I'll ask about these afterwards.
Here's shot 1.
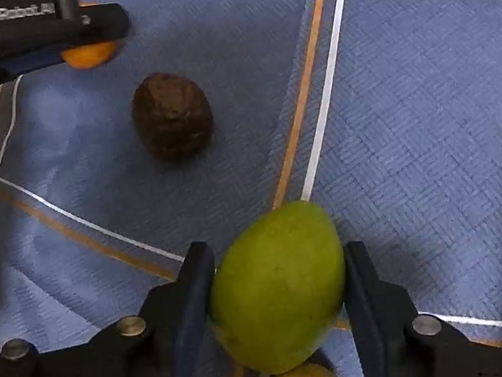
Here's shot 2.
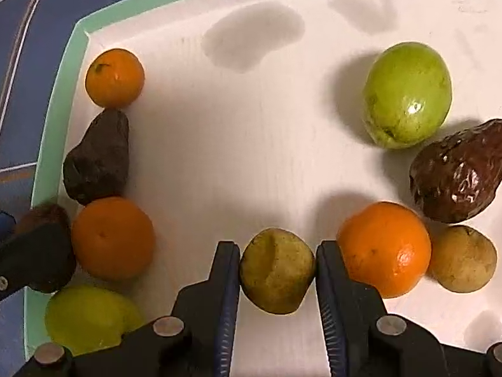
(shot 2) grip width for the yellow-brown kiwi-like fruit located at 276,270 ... 2.2cm.
